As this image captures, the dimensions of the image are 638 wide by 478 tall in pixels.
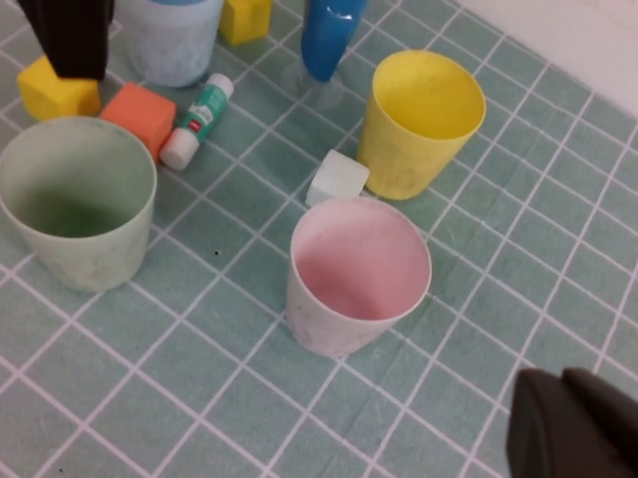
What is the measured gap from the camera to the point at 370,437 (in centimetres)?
37.4

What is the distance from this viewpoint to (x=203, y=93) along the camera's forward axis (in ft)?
1.478

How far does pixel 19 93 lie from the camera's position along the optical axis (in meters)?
0.442

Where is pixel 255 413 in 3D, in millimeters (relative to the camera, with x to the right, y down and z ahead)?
(-34, 101, 367)

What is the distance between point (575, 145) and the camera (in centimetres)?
54.1

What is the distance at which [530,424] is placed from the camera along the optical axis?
0.099 metres

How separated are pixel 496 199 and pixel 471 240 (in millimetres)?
51

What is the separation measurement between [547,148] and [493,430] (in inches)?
10.37

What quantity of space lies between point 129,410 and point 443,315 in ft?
0.715

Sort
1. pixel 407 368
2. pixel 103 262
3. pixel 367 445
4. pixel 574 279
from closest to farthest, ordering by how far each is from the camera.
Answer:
pixel 103 262 → pixel 367 445 → pixel 407 368 → pixel 574 279

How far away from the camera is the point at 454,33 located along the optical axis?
57.8 centimetres

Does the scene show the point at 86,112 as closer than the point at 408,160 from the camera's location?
No

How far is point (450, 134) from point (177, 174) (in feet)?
0.653

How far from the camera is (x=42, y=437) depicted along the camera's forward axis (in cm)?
33.7

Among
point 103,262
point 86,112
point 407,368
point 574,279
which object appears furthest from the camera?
point 574,279

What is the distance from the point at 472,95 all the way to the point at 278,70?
168mm

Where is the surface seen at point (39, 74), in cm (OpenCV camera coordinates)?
(-18.2, -11.7, 40.8)

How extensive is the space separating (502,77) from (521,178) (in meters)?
0.115

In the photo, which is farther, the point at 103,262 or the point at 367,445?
the point at 367,445

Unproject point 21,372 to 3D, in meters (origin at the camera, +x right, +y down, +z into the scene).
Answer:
(-0.167, 0.073, 0.351)

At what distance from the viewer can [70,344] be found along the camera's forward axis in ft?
1.195

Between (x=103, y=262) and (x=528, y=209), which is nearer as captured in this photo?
(x=103, y=262)

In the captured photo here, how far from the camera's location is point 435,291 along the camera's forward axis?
43.6 centimetres
